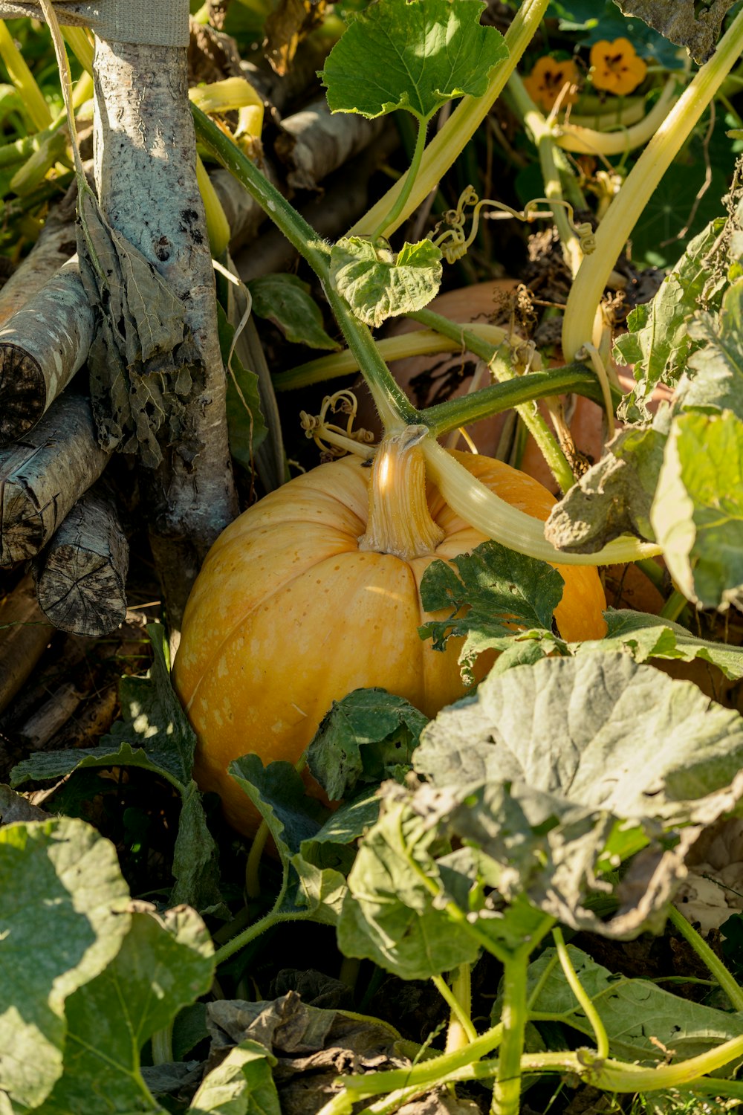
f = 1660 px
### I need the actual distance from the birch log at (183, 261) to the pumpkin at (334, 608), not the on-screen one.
About 27.2 centimetres

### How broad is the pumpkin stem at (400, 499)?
About 4.0 centimetres

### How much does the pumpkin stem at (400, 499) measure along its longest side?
About 9.1 centimetres

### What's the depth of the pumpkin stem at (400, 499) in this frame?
About 114.3 centimetres

